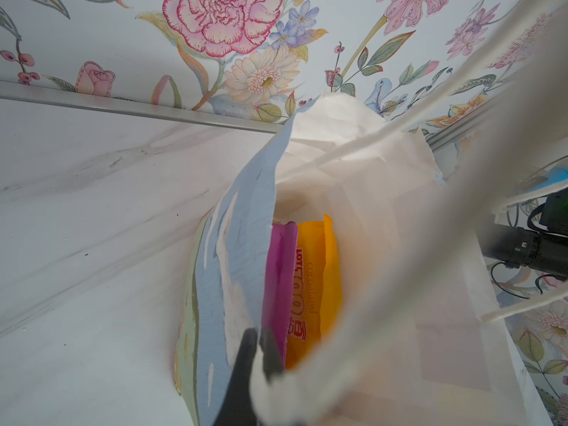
Query: How far is the spot at (x=524, y=318) from where the picture was taken in metres? Number only.
Result: 0.722
Query: How far off is the spot at (x=296, y=75) from the spot at (x=328, y=55) in metres? Number only.
Result: 0.064
Query: I'd like the distance from the camera to the spot at (x=226, y=401). Report lengths in metres. Number only.
Result: 0.063
Query: Which is the closer of the two, the spot at (x=328, y=55) or the spot at (x=61, y=410)?
Result: spot at (x=61, y=410)
Query: How far does the spot at (x=142, y=371) sit from the spot at (x=410, y=69) in metres? Number only.
Result: 0.686
Query: Which is at less depth: the spot at (x=296, y=75) or the spot at (x=410, y=69)?
Result: spot at (x=296, y=75)
Query: What is the distance between the camera and the spot at (x=142, y=371) in metres? Number only.
Result: 0.255
